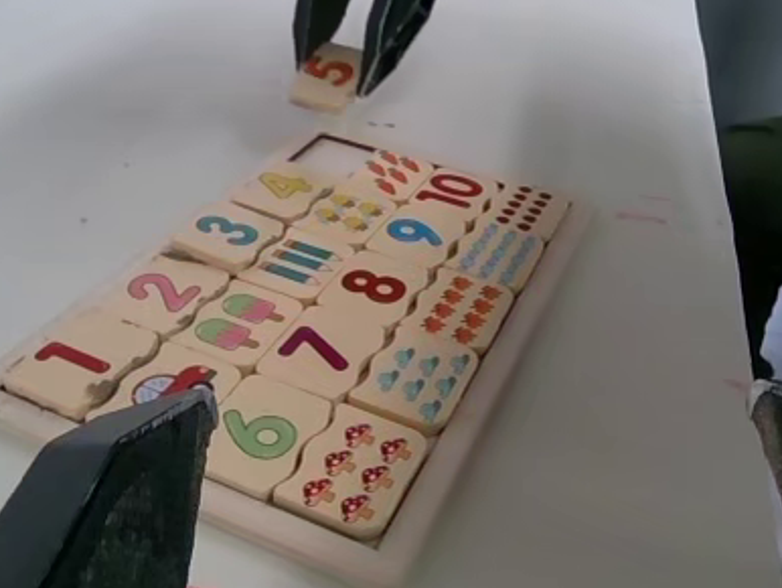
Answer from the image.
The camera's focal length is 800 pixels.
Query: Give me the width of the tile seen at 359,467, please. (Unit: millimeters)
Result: about 28 millimeters
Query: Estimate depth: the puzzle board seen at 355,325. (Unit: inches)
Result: about 9.6 inches
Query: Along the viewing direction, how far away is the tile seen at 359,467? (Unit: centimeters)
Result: about 20.1 centimeters
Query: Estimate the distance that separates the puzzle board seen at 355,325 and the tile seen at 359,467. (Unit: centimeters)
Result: about 5.6 centimeters
